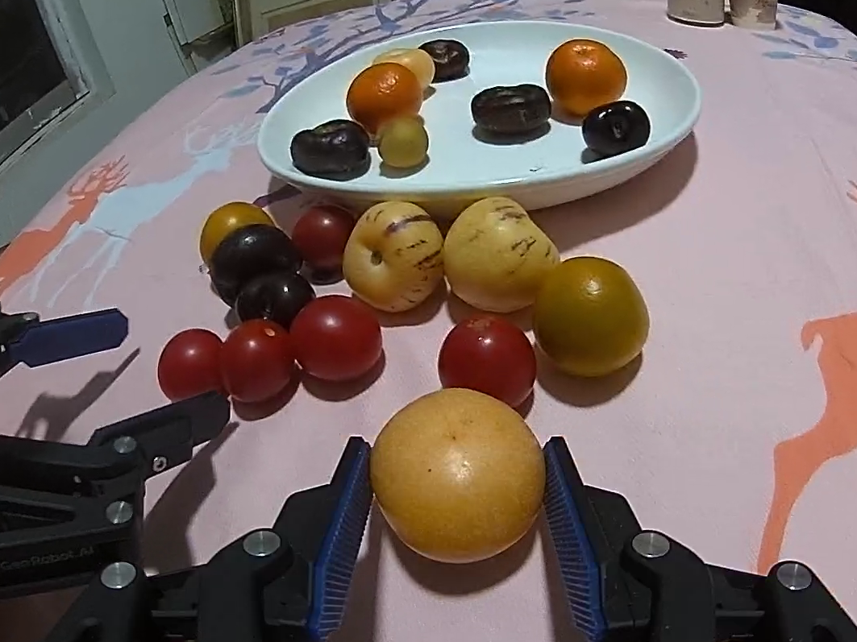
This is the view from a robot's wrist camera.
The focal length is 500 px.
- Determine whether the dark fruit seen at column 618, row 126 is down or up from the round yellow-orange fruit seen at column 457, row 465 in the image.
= up
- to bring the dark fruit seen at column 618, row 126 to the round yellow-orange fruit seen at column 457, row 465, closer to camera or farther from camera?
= closer
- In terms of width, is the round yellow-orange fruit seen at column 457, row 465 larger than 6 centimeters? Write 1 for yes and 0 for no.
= 0
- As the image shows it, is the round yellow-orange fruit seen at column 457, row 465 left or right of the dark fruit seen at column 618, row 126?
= left
